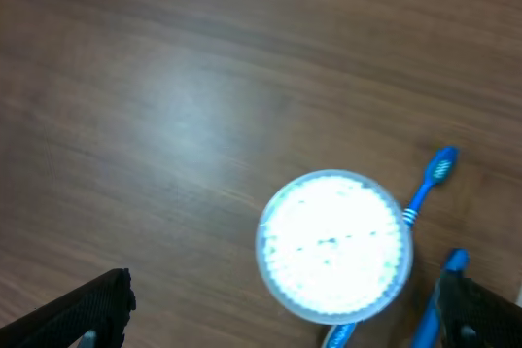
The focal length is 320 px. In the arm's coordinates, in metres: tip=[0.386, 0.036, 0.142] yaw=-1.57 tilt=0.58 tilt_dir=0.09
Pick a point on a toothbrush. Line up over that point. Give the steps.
Toothbrush: pixel (441, 164)
Spot straight below the gripper: (291, 254)
Gap right in the picture ≈ 0.108 m
Gap up in the picture ≈ 0.059 m
Picture right, in the arm's axes = (cos(yaw), sin(yaw)) = (cos(-1.57), sin(-1.57)) = (0.001, -1.000)
Picture up, in the arm's axes = (-sin(yaw), cos(yaw)) = (1.000, 0.001)
Move = gap right × picture right + gap up × picture up = 0.108 × (0.001, -1.000) + 0.059 × (1.000, 0.001) = (0.059, -0.108) m
Goal = tip + move = (0.386, 0.036) + (0.059, -0.108) = (0.445, -0.072) m
Distance to move = √(0.059² + (-0.108)²) = 0.123 m
Lined up already (within 0.02 m)? 0.123 ≥ 0.02, so no
